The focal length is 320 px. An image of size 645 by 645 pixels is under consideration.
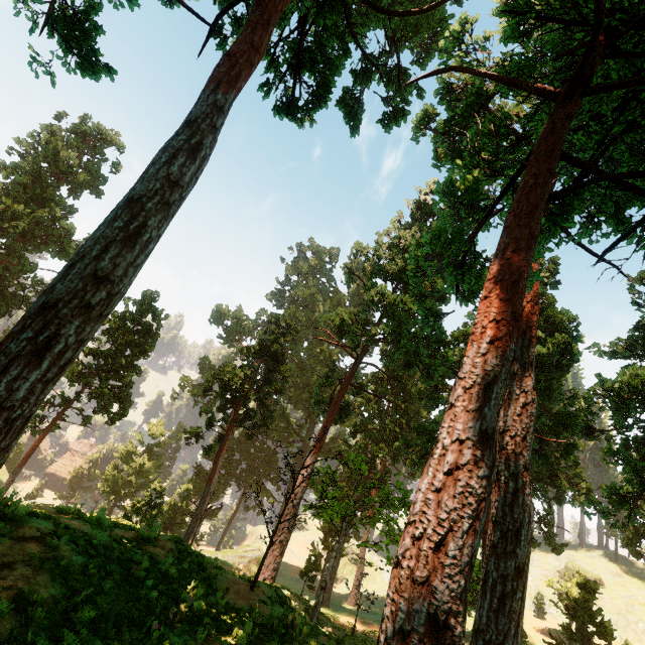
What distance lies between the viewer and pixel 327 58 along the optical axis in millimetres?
16891

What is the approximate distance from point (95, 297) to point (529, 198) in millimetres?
7295

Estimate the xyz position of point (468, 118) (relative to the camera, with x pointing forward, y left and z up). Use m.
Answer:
(8.49, -3.83, 5.37)

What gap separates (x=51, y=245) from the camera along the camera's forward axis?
129 feet

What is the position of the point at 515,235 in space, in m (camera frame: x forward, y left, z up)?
(4.25, -2.54, 1.15)

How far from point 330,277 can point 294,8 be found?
5913cm

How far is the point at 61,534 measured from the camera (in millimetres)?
6930

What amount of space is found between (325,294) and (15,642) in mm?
63128

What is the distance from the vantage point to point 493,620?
26.3 feet

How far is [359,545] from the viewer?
24312 millimetres

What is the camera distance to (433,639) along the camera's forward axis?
7.26ft

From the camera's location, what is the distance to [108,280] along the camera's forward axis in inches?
236

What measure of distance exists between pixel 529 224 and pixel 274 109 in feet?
61.9

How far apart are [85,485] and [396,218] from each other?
306 ft

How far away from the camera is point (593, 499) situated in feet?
78.9

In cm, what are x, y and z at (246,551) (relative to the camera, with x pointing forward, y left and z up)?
(3931, 928, -2795)

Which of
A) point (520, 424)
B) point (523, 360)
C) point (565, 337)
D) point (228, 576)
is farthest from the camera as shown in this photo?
point (565, 337)

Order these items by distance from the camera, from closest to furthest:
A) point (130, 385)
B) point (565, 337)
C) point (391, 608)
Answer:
point (391, 608), point (565, 337), point (130, 385)

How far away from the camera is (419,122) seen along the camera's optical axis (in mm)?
10203

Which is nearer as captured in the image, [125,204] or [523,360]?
[125,204]

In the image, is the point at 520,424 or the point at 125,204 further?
the point at 520,424

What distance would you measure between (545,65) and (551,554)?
96191 mm
